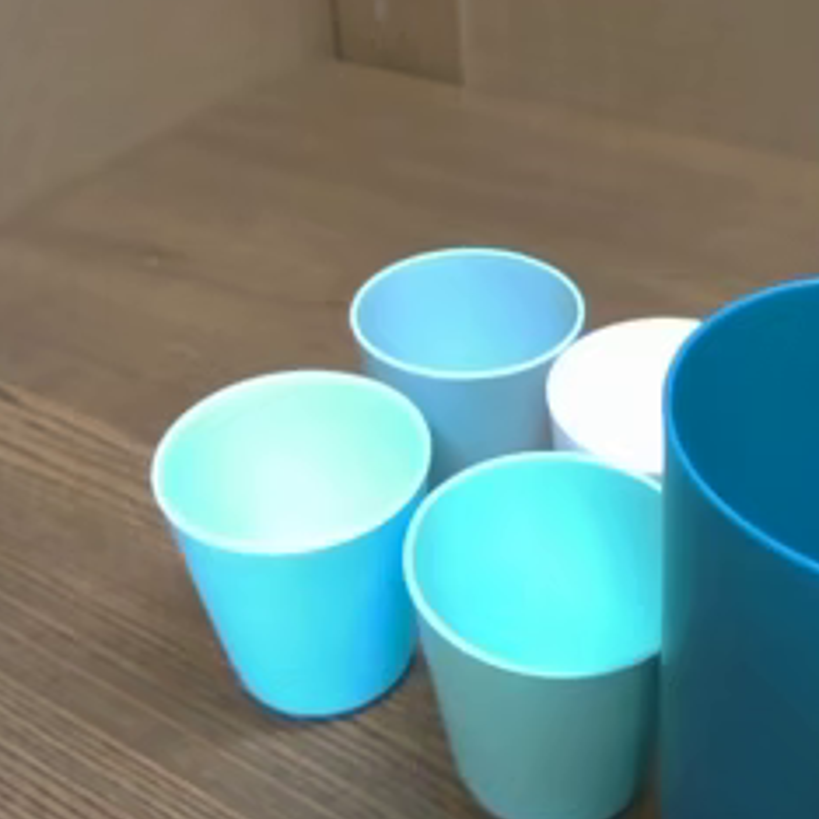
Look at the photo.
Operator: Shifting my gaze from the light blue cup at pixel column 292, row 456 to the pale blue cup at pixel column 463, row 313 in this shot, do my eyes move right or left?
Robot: right
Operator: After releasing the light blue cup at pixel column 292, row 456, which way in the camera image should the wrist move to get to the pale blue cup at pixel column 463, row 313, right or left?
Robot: right
